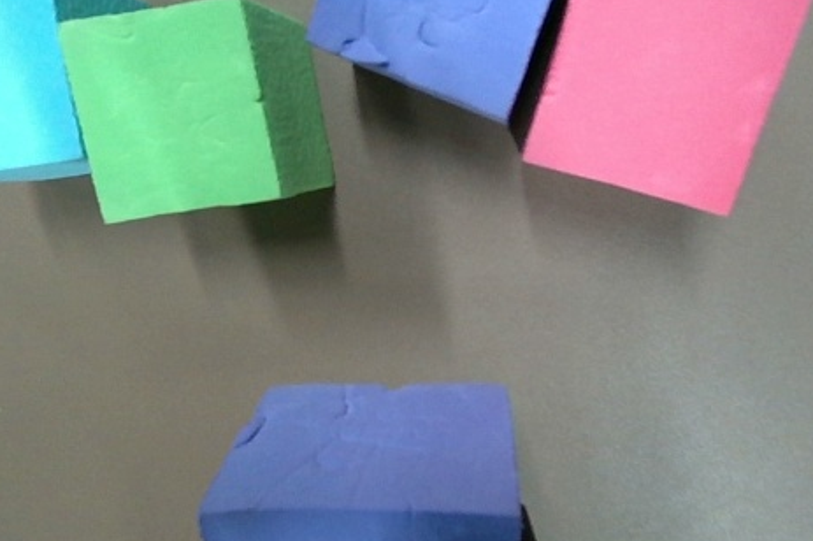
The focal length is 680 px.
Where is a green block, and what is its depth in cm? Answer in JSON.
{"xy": [195, 95], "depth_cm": 20.0}
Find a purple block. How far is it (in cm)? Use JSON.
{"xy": [364, 503], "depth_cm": 12.1}
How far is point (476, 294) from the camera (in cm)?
26.3
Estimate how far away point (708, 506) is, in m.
0.269
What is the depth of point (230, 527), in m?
0.123
